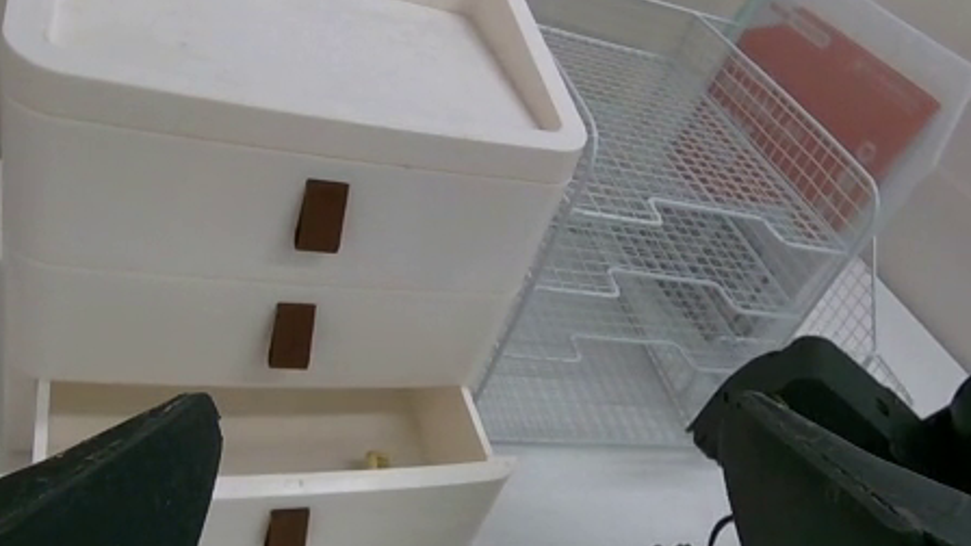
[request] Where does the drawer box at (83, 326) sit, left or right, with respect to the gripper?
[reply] left
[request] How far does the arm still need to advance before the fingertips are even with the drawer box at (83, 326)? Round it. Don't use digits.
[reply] eighteen centimetres
